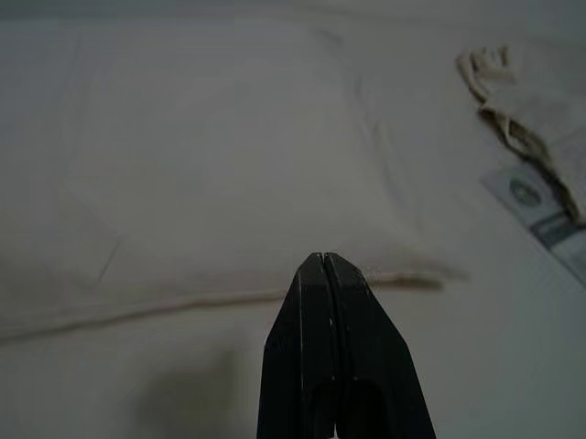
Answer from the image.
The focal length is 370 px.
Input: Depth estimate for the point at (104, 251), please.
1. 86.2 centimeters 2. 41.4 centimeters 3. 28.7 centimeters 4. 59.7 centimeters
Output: 3.
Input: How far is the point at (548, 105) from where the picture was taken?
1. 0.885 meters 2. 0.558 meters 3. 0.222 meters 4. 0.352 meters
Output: 2.
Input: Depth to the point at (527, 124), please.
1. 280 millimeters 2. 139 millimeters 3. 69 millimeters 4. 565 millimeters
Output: 4.
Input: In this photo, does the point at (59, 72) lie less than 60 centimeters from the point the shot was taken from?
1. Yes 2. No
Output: 1.
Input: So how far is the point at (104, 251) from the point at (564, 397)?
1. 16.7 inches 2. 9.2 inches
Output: 1.
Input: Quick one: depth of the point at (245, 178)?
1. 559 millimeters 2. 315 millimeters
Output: 2.
